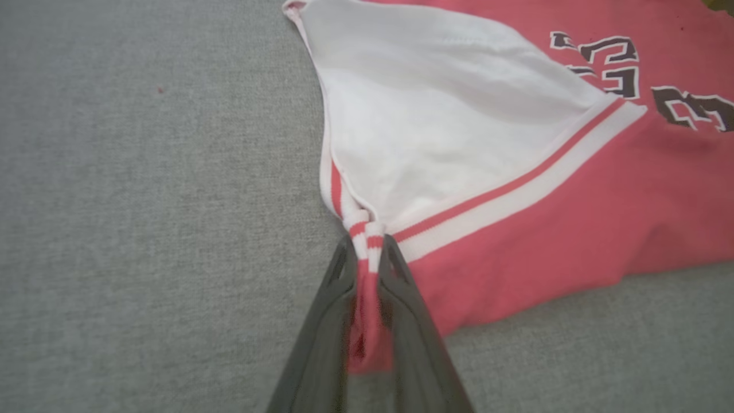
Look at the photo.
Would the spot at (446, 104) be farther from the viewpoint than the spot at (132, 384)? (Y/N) Y.
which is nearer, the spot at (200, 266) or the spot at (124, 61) The spot at (200, 266).
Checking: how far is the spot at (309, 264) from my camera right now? 0.099 meters.
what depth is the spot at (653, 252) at 0.110 meters.
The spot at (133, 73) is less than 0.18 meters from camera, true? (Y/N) Y.
